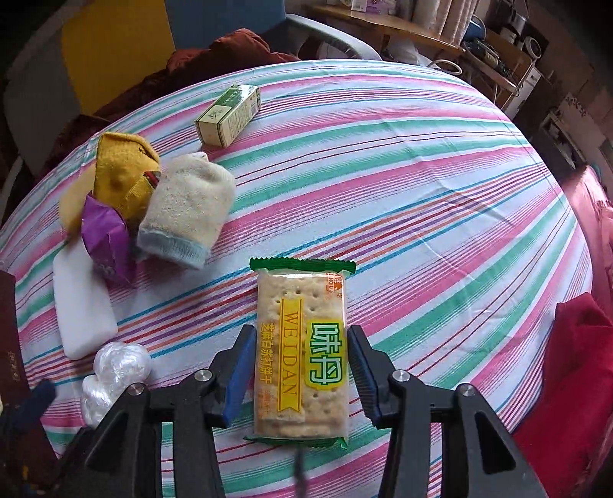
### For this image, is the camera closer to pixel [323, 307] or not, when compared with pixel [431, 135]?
yes

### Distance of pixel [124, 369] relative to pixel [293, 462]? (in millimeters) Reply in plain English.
Close to 116 mm.

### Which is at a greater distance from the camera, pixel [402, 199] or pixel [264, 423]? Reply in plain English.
Pixel [402, 199] is farther.

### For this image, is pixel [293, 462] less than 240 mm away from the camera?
yes

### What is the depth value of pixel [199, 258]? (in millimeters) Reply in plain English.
Maybe 132 mm.

